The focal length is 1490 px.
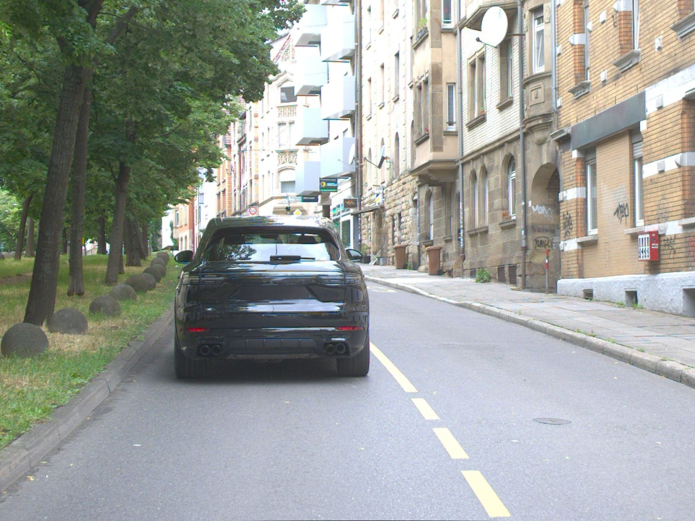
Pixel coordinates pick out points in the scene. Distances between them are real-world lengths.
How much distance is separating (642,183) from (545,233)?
821cm

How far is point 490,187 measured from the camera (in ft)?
143

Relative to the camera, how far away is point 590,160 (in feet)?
103

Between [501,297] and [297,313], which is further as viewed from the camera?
[501,297]

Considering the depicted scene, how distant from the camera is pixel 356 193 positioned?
77.0m

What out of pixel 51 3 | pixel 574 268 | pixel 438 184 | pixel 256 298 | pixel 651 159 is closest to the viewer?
pixel 256 298

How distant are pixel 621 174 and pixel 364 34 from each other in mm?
42186

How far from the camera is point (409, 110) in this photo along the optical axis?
60.1m

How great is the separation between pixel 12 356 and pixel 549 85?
67.5ft

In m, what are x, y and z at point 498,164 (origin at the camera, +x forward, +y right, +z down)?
(41.53, 4.20, -2.67)

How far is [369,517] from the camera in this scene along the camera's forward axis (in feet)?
26.7

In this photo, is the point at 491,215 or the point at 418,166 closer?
the point at 491,215

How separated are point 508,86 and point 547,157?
481 cm

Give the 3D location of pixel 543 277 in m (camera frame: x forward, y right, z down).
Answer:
(35.90, 4.73, 0.40)

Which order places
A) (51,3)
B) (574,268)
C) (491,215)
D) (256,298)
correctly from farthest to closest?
1. (491,215)
2. (574,268)
3. (51,3)
4. (256,298)

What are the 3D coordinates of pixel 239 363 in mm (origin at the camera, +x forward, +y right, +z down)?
(14010, -1016, 959)

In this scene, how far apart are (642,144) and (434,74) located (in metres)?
20.0

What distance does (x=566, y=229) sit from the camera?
3593cm

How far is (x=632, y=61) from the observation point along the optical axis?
89.9 feet

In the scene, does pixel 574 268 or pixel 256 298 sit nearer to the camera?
pixel 256 298

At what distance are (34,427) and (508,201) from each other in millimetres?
30632

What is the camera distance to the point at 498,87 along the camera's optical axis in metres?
41.4

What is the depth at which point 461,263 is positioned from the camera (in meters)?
46.7
